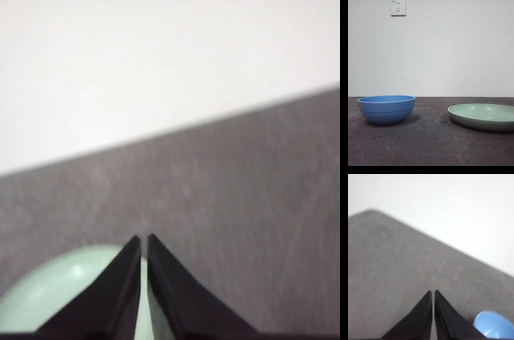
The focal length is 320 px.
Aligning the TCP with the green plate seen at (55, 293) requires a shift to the left.
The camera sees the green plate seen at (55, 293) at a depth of 38 centimeters.
